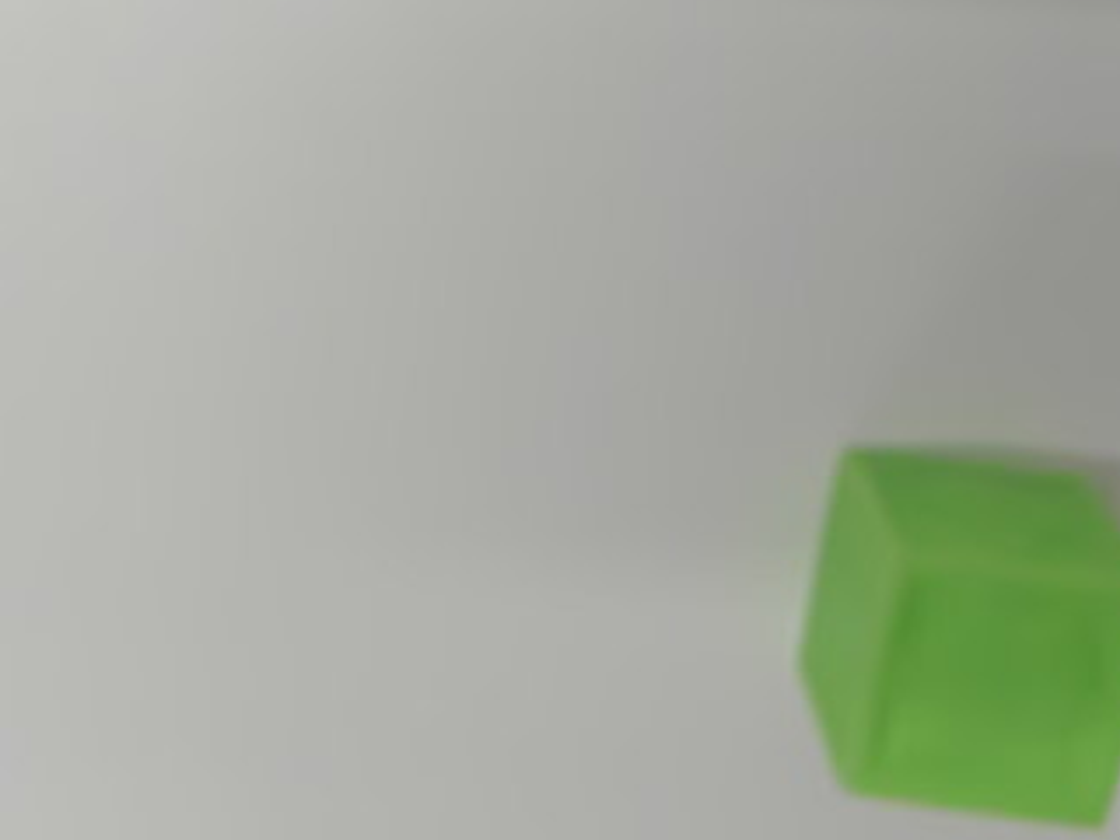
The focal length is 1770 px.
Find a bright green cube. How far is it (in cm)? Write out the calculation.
Position in the image: (985, 607)
Endpoints: (955, 807), (1009, 468)
Size in pixels = sqrt((1009 - 955)^2 + (807 - 468)^2) = 343 px
Actual size ≈ 7.3 cm
Distance = focal length * actual size / size in pixels = 1770 * 7.3 / 343 = 37.7 cm
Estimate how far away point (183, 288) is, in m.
0.380
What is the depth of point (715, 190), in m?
0.373
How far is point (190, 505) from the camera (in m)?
0.395
